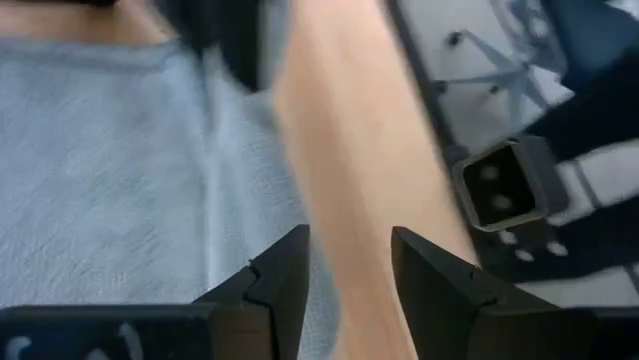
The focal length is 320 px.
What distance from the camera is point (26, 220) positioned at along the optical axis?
129 mm

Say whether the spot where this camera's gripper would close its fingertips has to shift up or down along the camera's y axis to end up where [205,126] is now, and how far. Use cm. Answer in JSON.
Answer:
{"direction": "up", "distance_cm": 4.8}

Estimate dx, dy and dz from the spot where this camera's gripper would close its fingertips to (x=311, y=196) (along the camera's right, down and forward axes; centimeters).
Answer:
(-1.6, -1.2, 6.5)

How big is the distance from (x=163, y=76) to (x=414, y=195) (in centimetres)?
15.7

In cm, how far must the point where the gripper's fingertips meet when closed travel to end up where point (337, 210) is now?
6.8

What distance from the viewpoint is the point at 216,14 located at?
137mm

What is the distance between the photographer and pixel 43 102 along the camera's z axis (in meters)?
0.146

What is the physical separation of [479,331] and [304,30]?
8.05 inches

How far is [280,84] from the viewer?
0.630 ft

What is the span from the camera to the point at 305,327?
0.151 meters

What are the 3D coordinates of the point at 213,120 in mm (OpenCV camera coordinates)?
(-58, -33, 170)

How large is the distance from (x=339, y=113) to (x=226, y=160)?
0.076 metres

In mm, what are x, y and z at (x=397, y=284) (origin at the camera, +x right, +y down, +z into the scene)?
(23, 31, 98)

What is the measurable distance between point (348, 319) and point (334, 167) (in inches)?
3.18

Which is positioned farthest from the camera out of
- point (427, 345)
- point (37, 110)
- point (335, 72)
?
point (335, 72)

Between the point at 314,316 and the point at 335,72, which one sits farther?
the point at 335,72

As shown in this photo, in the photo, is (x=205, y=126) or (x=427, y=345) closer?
(x=427, y=345)

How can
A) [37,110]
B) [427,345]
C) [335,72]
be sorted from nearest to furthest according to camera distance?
[427,345]
[37,110]
[335,72]

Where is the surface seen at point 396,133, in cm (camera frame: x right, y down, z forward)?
(4.8, -3.2, 21.0)

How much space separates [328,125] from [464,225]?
0.348ft

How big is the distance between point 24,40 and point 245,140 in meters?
0.112

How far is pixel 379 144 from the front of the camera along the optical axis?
202 mm

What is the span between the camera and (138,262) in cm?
13.7

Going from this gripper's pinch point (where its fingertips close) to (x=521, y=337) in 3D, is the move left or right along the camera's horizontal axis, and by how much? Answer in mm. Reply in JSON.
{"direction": "right", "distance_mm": 19}

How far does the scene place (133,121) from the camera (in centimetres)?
15.6

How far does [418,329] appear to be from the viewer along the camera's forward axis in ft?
0.273

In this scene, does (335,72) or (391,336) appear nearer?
(391,336)
